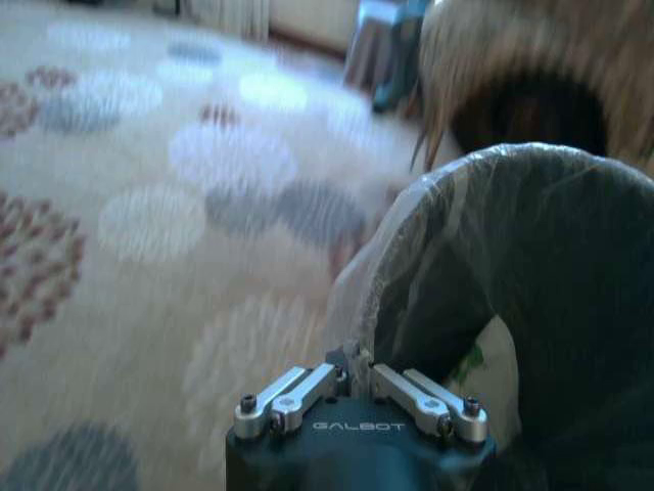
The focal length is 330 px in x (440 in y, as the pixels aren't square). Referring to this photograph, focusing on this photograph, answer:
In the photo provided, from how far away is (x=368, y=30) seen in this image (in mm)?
1532
